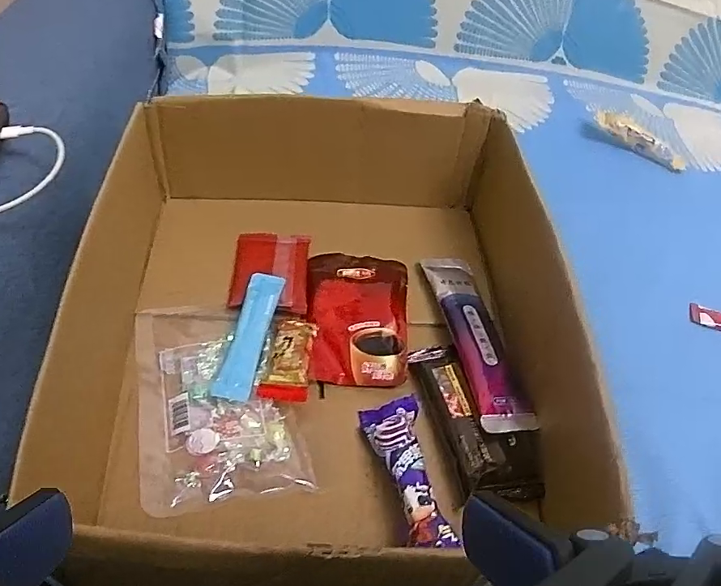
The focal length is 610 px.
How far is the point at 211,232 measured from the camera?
480 millimetres

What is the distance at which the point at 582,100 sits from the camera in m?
0.719

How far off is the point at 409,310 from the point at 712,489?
27.6 cm

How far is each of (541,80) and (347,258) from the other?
1.469 feet

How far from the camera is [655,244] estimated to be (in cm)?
56.0

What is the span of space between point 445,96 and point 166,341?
0.472m

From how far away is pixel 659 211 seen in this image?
1.950ft

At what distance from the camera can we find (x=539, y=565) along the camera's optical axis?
0.329ft

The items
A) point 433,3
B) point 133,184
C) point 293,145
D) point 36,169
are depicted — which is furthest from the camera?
point 433,3

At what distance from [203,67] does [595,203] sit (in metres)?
0.487

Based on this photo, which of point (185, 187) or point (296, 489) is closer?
point (296, 489)

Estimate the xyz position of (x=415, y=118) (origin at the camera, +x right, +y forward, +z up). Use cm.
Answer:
(4.5, 45.7, 13.6)

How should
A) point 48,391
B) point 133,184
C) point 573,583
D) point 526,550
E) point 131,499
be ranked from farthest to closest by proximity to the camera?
point 133,184, point 131,499, point 48,391, point 526,550, point 573,583

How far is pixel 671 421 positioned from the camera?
42.5 cm

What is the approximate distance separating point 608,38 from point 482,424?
615 millimetres

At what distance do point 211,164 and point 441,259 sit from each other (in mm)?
203

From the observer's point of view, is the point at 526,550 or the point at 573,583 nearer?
the point at 573,583

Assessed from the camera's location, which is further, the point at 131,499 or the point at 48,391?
the point at 131,499

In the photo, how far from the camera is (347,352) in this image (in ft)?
1.329

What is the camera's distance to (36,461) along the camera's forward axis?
24.5 cm

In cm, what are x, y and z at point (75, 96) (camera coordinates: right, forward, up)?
(-23.4, 45.1, 17.3)

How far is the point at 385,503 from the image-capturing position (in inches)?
13.43

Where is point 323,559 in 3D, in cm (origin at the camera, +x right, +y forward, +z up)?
(-1.3, 22.4, -10.6)
